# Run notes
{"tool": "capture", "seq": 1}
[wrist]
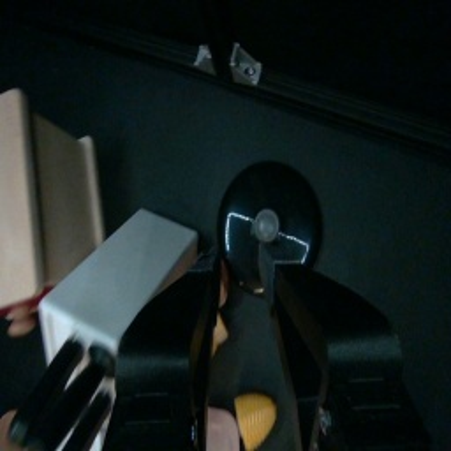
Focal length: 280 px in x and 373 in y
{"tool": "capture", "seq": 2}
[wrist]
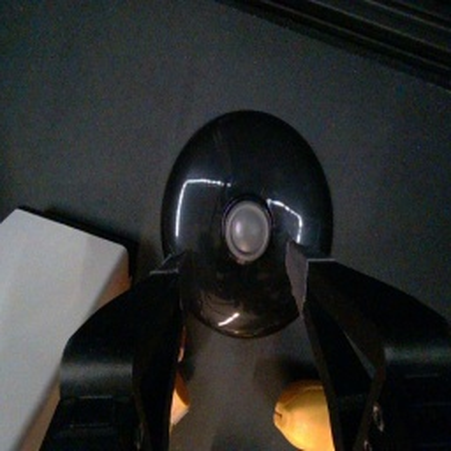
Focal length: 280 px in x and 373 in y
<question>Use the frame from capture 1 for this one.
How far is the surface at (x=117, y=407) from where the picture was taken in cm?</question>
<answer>7 cm</answer>
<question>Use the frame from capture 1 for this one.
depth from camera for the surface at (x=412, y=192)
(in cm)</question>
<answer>27 cm</answer>
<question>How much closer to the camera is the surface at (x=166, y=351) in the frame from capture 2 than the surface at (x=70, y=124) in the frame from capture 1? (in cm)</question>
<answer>26 cm</answer>
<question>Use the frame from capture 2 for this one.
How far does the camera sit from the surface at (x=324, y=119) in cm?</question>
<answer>17 cm</answer>
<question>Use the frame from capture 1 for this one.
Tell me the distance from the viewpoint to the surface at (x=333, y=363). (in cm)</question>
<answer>7 cm</answer>
